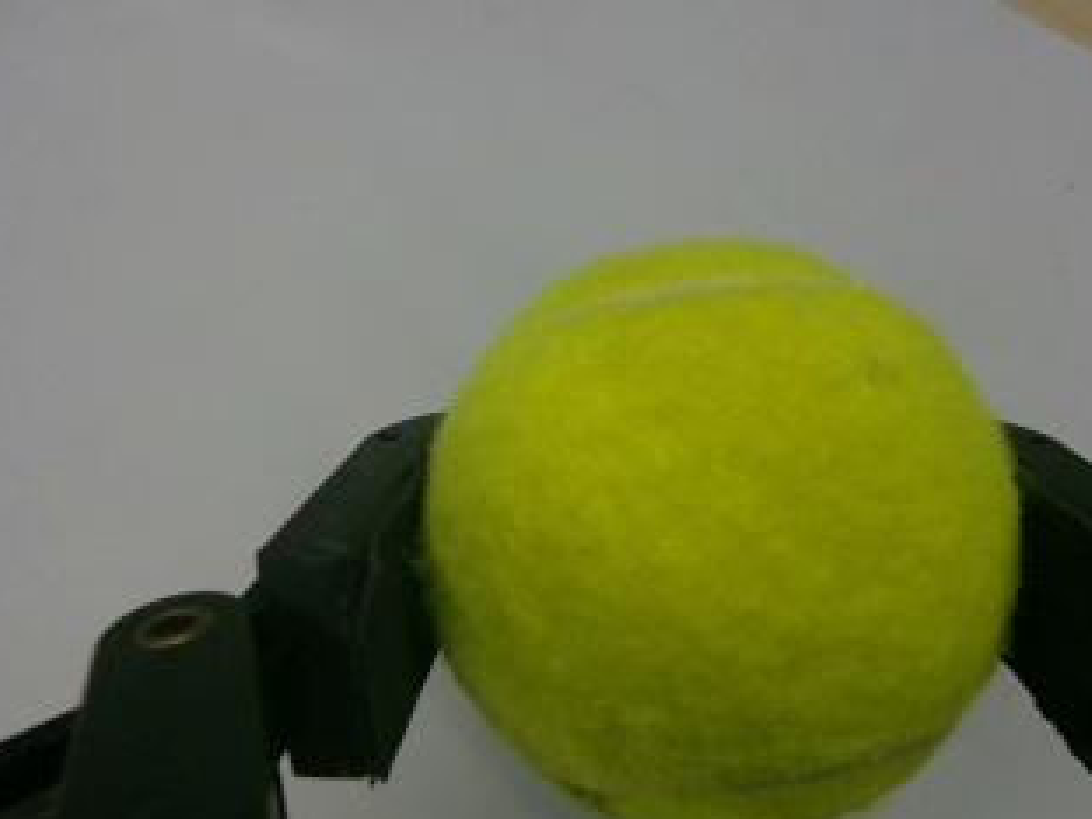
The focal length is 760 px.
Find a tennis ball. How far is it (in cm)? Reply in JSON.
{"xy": [719, 498], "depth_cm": 6.6}
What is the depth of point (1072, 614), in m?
0.076
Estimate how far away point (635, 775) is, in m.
0.069
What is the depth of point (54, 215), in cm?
20.0
